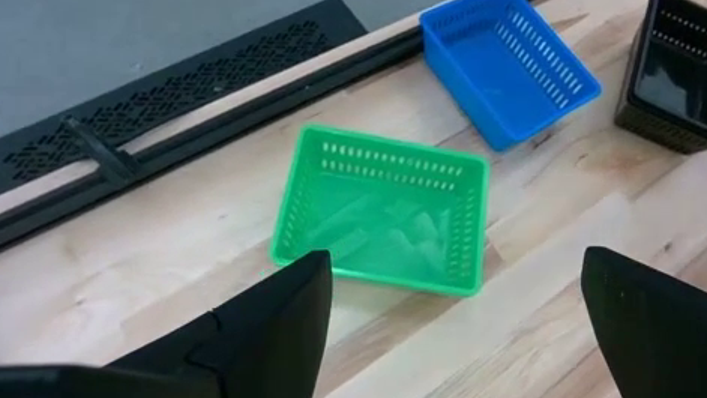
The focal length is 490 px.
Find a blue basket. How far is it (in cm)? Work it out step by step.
Pixel: (517, 78)
Opposite edges: (454, 96), (549, 25)
Size in the image = √((549 − 454)² + (96 − 25)²) = 119 px
Actual size ≈ 12.0 cm
Depth = focal length × actual size / size in the image = 490 × 12.0 / 119 = 49.4 cm
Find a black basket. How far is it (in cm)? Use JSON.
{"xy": [686, 74], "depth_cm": 55.4}
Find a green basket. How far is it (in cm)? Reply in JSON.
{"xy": [386, 197], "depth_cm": 43.8}
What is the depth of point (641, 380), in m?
0.08
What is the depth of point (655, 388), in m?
0.08
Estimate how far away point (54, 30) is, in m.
1.40
